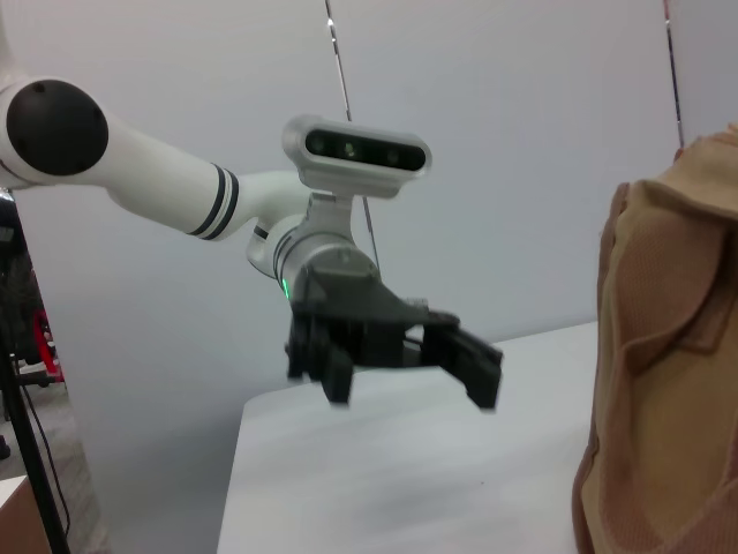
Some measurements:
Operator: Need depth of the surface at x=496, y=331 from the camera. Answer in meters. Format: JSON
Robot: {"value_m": 0.882}
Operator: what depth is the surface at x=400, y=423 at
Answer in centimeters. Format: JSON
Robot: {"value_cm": 66.7}
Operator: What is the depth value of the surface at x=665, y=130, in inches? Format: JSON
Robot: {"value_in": 34.4}
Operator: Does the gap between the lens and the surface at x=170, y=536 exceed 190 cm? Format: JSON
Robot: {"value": false}
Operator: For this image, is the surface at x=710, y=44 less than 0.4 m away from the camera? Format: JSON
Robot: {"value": false}
